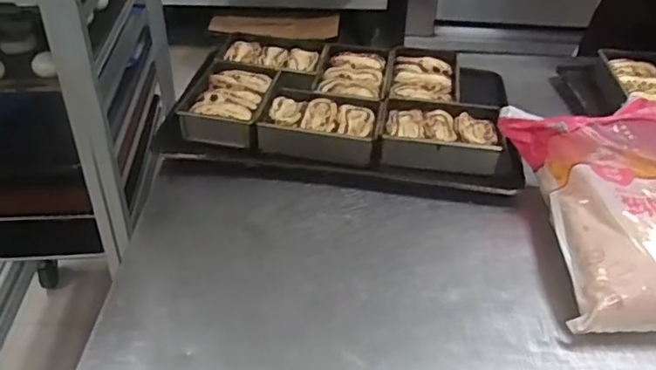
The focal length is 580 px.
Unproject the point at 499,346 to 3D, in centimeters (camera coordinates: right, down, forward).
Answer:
(20.1, 18.8, 67.6)

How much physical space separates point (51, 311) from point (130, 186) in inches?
28.71

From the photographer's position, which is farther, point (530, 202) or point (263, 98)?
point (263, 98)

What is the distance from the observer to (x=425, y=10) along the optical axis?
8.705 feet

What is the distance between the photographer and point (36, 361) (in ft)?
5.07

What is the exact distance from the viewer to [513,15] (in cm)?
251.9

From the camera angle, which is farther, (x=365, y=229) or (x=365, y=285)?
(x=365, y=229)

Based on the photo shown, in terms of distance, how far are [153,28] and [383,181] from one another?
71.3 centimetres

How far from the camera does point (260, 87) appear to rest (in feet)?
3.33

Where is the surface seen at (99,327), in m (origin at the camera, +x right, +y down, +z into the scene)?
(-0.275, 0.172, 0.697)

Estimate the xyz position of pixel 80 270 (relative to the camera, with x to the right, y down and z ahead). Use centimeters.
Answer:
(-81.4, 28.0, 190.2)

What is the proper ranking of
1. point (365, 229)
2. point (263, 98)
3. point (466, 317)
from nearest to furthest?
point (466, 317) < point (365, 229) < point (263, 98)

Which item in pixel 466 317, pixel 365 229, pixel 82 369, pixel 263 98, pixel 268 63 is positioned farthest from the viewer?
pixel 268 63

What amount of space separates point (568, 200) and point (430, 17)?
6.700 ft

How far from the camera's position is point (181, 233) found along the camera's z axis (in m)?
0.81

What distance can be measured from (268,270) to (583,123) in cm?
47.5

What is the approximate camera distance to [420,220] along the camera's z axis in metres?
0.84

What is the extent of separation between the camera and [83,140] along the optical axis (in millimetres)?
874

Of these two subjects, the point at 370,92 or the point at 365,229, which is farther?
the point at 370,92

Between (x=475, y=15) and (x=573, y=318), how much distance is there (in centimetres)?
216.3

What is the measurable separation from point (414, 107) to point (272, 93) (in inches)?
9.63

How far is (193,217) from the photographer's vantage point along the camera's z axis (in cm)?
84.5

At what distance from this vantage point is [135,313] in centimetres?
70.3
